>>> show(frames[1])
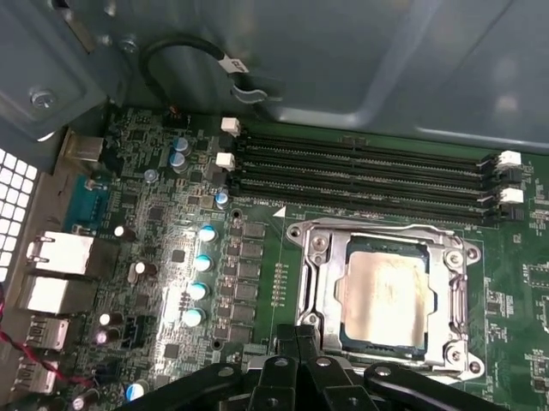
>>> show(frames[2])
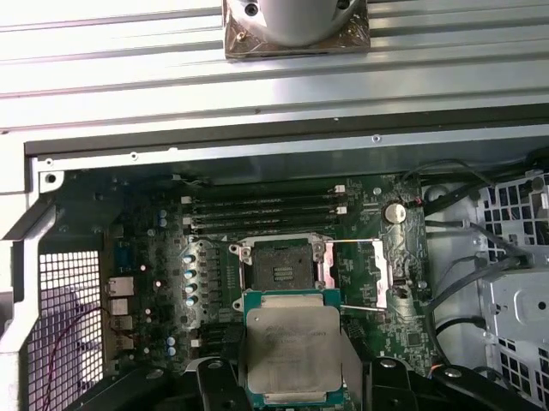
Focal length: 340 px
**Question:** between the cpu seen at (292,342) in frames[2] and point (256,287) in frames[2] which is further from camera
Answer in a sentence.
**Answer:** Checking the cpu seen at (292,342) in frames[2] against point (256,287) in frames[2], the farther from the camera turns out to be point (256,287) in frames[2].

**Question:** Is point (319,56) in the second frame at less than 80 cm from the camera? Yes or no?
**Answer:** Yes.

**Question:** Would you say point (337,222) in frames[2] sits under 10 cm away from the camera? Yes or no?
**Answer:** No.

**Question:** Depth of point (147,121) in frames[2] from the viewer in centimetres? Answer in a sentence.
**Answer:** Looking through the camera, point (147,121) in frames[2] is about 36.8 cm away.

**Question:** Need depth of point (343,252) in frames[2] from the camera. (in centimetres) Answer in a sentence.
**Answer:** The range from the camera to point (343,252) in frames[2] is 33.4 cm.

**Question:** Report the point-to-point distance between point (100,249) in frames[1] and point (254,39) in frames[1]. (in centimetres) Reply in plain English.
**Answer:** Straight-line distance, point (100,249) in frames[1] to point (254,39) in frames[1]: 11.7 cm.

